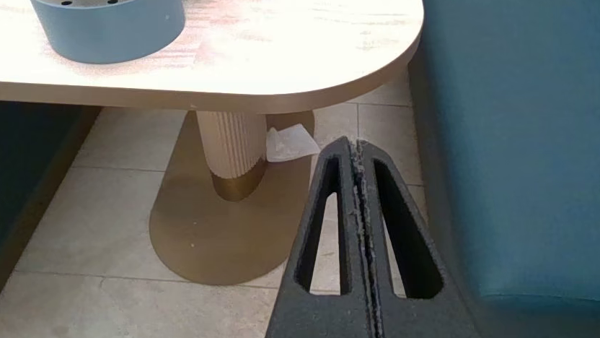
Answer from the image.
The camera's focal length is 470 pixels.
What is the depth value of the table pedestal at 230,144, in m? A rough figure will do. 1.07 m
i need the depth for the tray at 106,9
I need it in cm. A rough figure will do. 35 cm
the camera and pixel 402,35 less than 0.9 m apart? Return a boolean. True
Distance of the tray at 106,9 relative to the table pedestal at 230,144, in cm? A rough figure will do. 72 cm
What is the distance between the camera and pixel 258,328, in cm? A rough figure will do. 100 cm
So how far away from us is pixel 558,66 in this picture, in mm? 870 mm
